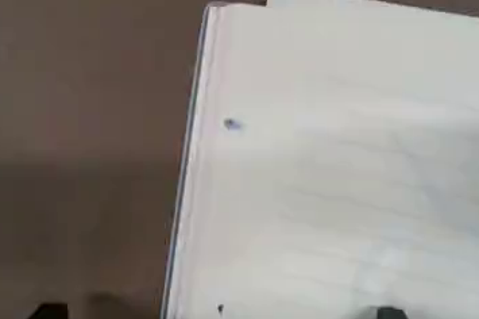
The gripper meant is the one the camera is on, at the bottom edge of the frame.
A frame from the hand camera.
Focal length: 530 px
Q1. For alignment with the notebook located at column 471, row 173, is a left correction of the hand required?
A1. No

